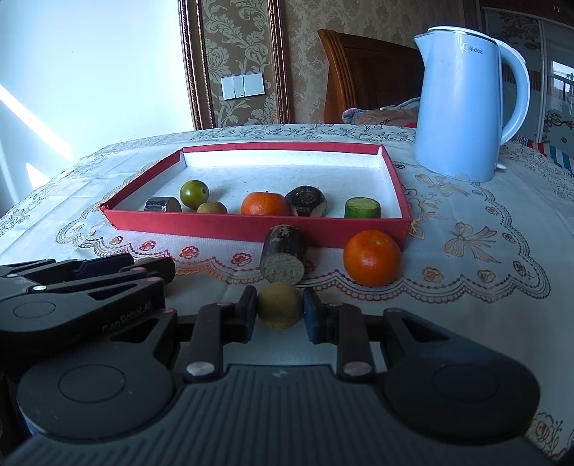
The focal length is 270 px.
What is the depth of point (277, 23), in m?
0.869
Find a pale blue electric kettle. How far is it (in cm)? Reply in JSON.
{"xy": [462, 96], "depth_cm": 27.8}
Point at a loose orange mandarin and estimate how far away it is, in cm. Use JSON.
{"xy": [371, 257], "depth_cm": 17.2}
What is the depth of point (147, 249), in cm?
24.5
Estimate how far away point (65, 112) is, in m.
0.678
